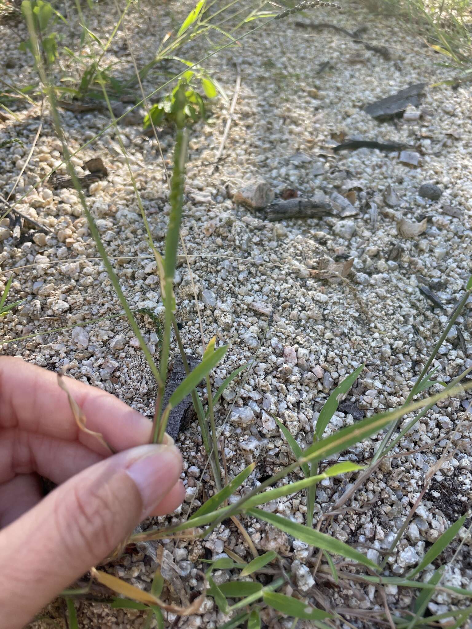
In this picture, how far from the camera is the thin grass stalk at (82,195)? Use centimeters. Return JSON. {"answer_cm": 17.1}
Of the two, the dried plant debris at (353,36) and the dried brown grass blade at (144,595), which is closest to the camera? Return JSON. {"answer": "dried brown grass blade"}
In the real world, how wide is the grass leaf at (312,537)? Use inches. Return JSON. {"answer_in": 0.2}
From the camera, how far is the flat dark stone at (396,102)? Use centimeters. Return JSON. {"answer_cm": 42.4}
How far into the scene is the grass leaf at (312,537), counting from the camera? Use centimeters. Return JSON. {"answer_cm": 20.6}
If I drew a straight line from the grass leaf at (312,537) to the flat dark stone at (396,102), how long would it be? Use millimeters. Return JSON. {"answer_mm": 316}
